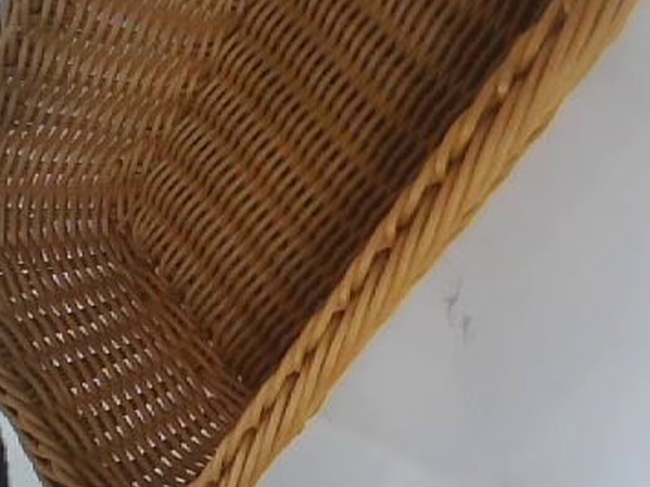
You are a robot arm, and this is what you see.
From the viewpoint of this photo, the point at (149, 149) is 39 centimetres away.
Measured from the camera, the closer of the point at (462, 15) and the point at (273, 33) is the point at (462, 15).
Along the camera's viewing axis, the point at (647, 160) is 28 centimetres out.
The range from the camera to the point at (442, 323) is 32 centimetres.
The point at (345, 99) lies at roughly 34 centimetres from the camera.
